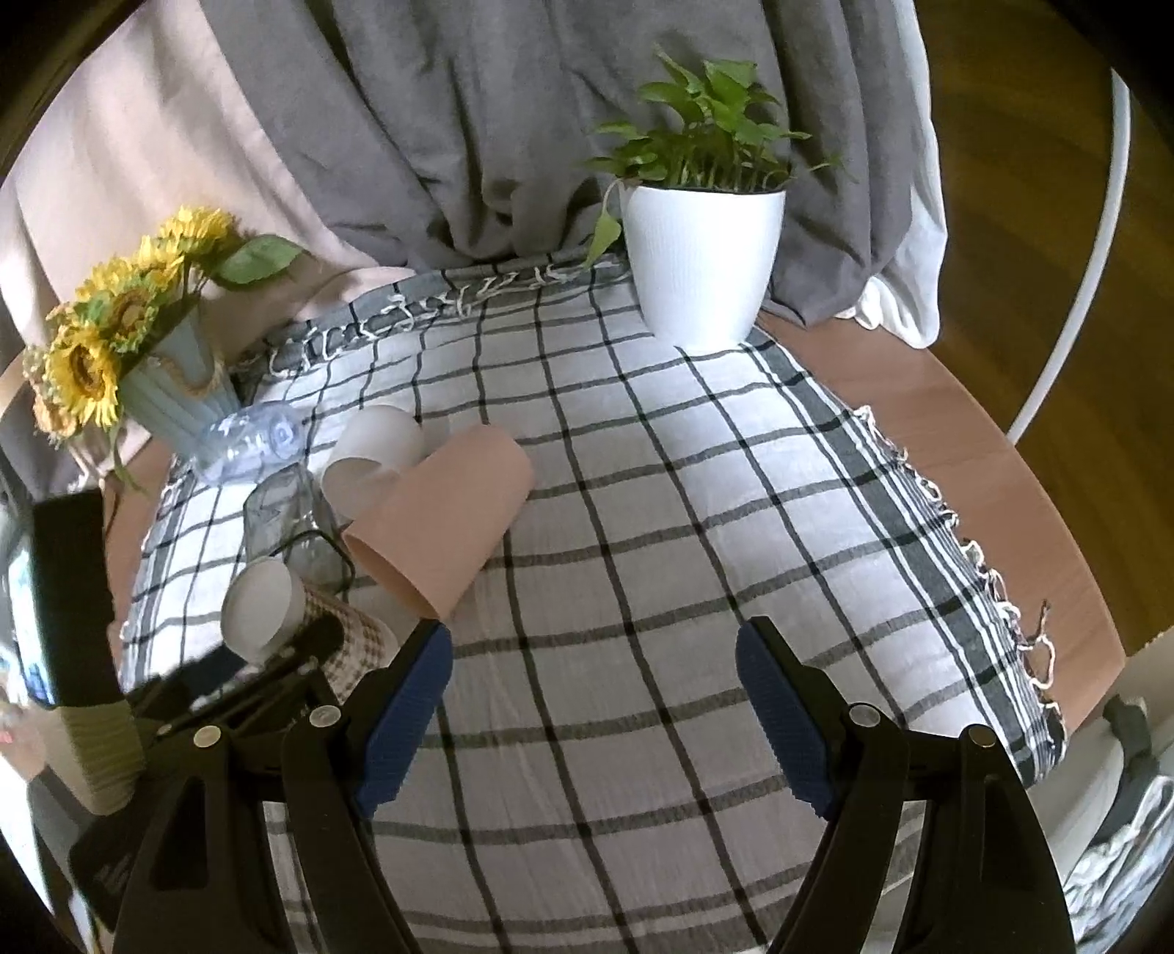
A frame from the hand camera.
1. Which 3D move takes the pink cup at pixel (422,541) to the checked cloth at pixel (596,796), stated as camera left/right, up/down and forward/back distances? Answer in inches.
3.4 inches to the right, 4.9 inches down and 1.0 inches back
2. Does the pink cup at pixel (422,541) span less than 1.3 inches in width? Answer yes or no.
no
3. If the white potted plant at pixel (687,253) stays put, which way does the white round cup at pixel (381,442) go to reach it, right or left?
right
4. To reach the white potted plant, which vertical direction in the picture must the white round cup at pixel (381,442) travel?
up
5. Compared with the white potted plant, is the checked cloth at pixel (596,796) farther from the camera or closer to it?
closer
